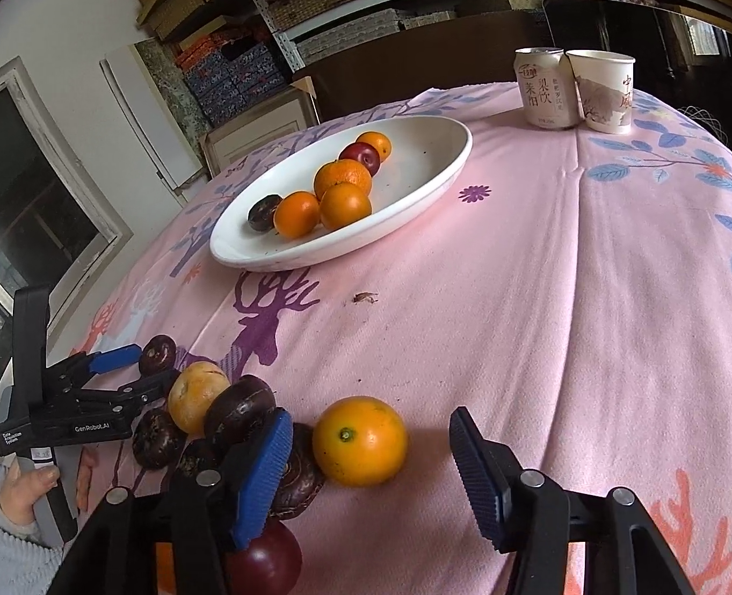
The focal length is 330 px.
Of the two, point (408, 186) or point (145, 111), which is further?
point (145, 111)

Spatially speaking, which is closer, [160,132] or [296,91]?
[296,91]

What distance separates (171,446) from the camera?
162 mm

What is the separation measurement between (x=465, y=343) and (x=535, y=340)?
0.03m

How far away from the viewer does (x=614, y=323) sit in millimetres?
122

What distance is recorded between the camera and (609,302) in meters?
0.13

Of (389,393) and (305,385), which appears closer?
(389,393)

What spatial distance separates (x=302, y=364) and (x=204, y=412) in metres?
0.06

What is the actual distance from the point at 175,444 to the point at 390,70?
1204 mm

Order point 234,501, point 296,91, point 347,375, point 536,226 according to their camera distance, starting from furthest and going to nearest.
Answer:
point 296,91 → point 536,226 → point 347,375 → point 234,501

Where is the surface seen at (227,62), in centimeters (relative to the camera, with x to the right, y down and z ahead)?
(-62.5, -109.3, 113.5)

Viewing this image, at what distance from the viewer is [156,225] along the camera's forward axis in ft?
4.13

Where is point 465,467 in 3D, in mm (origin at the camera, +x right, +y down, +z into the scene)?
(30, 50, 86)

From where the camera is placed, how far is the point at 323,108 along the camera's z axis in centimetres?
112.6

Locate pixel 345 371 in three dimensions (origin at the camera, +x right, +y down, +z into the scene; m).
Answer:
(-0.011, 0.038, 0.168)

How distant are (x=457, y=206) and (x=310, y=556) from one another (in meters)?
0.23

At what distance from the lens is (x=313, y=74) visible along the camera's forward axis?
104.9 centimetres

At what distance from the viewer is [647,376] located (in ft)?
0.32

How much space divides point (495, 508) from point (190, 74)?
186.6 cm

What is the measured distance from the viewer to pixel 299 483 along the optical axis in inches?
4.61

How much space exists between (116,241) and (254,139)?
756mm

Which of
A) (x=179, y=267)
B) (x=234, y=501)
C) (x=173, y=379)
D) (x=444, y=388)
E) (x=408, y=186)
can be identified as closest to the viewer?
(x=234, y=501)

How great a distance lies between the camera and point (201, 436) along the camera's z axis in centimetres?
15.7
